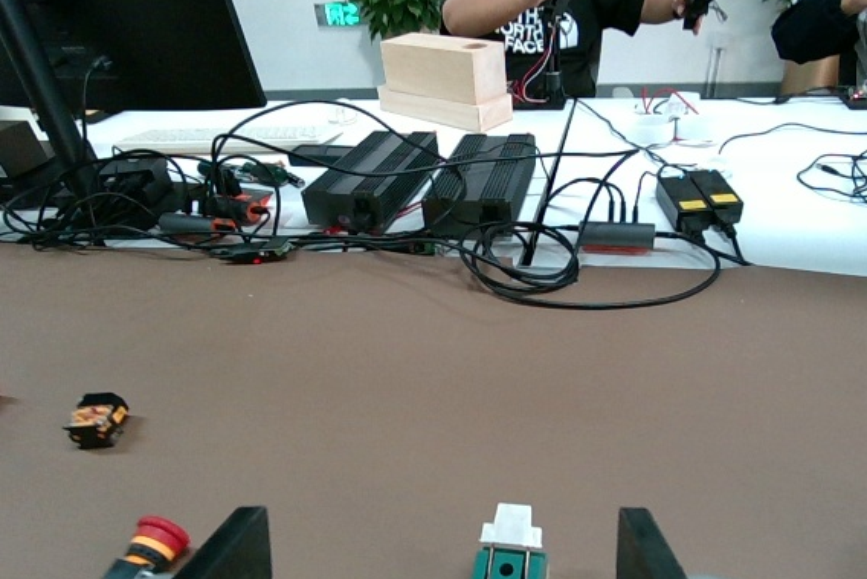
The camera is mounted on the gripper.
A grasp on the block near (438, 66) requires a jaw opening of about 12 cm.
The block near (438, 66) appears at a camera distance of 115 cm.
